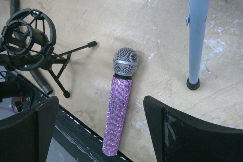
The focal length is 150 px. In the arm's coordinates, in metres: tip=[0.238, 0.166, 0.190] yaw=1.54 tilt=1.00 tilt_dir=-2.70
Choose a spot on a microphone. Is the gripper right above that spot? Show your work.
Microphone: at (120, 101)
Spot straight below the gripper: (151, 87)
Error right in the image ≈ -0.052 m
Error up in the image ≈ -0.030 m
Image right, in the arm's axes = (cos(yaw), sin(yaw)) = (cos(1.54), sin(1.54)) = (0.031, 1.000)
Image up, in the arm's axes = (-sin(yaw), cos(yaw)) = (-1.000, 0.031)
Move = error right × image right + error up × image up = -0.052 × (0.031, 1.000) + (-0.030) × (-1.000, 0.031) = (0.028, -0.053) m
Target = tip + move = (0.238, 0.166) + (0.028, -0.053) = (0.266, 0.113) m
Length of the move = √(0.028² + (-0.053)²) = 0.060 m
Lined up (within 0.02 m)? 0.060 ≥ 0.02, so no
